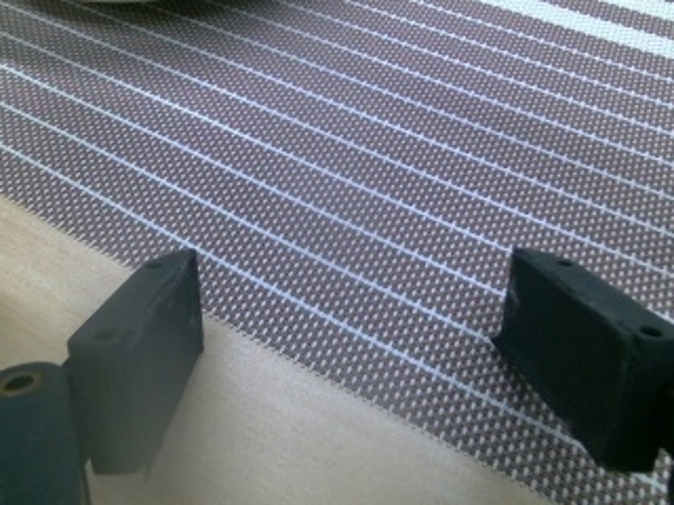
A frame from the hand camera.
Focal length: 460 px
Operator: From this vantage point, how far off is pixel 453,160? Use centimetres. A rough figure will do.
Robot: Close to 13 centimetres.
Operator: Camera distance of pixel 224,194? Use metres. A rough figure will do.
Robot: Maybe 0.12 metres.
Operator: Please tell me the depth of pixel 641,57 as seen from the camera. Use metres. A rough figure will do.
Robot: 0.16 metres.
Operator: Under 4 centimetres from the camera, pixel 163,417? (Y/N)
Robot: N
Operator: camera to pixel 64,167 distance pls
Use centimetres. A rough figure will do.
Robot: 13 centimetres.
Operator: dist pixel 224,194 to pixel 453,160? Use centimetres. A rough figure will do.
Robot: Roughly 7 centimetres.
